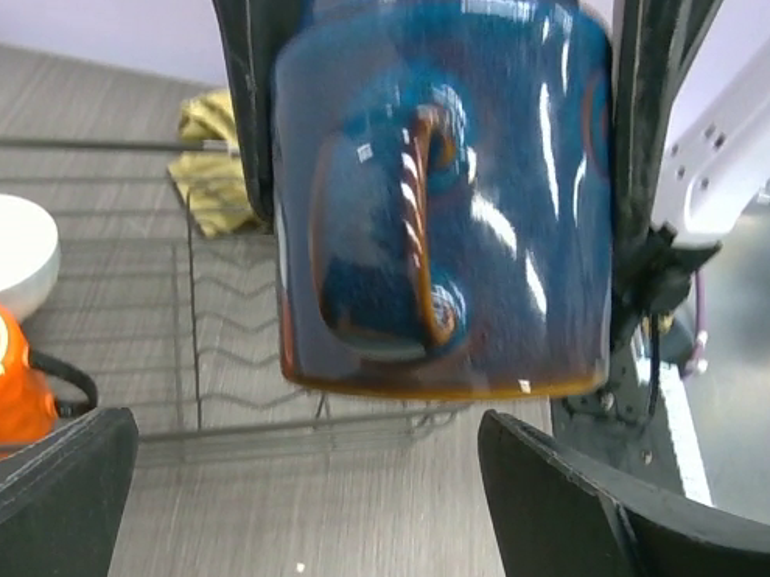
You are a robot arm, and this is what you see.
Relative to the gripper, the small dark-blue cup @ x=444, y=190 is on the right.
